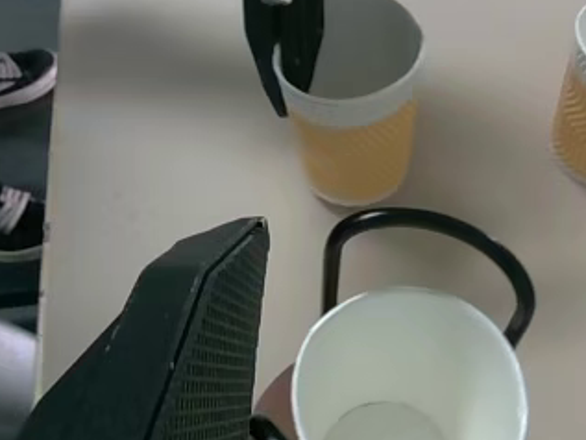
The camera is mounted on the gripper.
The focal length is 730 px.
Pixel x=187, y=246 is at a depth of 92 mm.
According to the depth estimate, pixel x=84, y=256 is 364 mm from the camera.
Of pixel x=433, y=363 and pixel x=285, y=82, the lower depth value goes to pixel x=433, y=363.
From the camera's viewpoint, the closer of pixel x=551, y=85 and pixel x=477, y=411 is pixel x=477, y=411.
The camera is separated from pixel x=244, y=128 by 406 mm.
